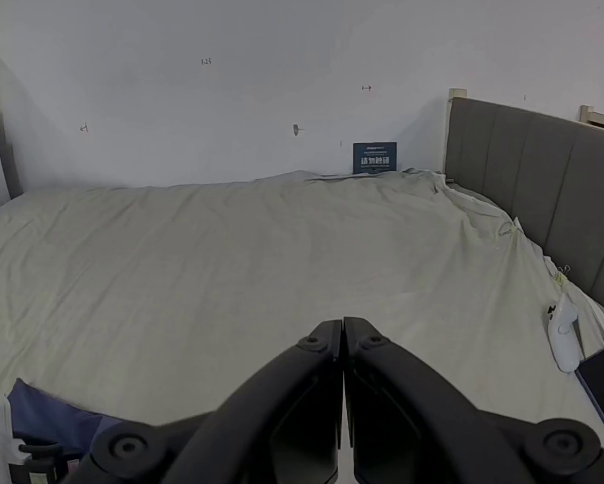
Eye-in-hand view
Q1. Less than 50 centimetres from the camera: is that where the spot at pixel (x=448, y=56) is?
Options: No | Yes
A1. No

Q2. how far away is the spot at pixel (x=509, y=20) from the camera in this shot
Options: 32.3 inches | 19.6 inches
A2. 32.3 inches

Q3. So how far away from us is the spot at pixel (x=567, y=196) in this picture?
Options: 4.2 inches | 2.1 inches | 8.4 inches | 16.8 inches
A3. 16.8 inches

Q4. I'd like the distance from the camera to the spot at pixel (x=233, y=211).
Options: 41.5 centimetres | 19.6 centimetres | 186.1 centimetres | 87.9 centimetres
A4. 87.9 centimetres

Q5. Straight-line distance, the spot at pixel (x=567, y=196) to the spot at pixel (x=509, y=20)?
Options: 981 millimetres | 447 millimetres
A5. 981 millimetres

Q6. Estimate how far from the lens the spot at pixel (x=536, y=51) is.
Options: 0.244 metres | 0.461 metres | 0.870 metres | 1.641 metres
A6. 0.870 metres

